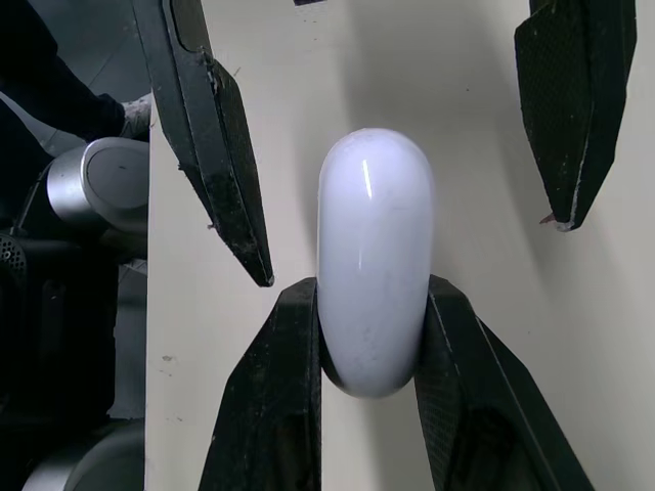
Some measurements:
**Question:** Is the case at (x=375, y=256) nearer the camera than the spot at pixel (x=63, y=75), or is it the reverse?
**Answer:** The case at (x=375, y=256)

**Question:** Is the spot at pixel (x=473, y=360) nearer the camera than the spot at pixel (x=598, y=286), or is it the reverse?
**Answer:** The spot at pixel (x=473, y=360)

**Question:** Is the spot at pixel (x=110, y=229) nearer the camera than the spot at pixel (x=174, y=105), or is it the reverse?
**Answer:** The spot at pixel (x=174, y=105)

**Question:** Is the spot at pixel (x=640, y=238) nearer the camera than the spot at pixel (x=293, y=105), or is it the reverse?
**Answer:** The spot at pixel (x=640, y=238)

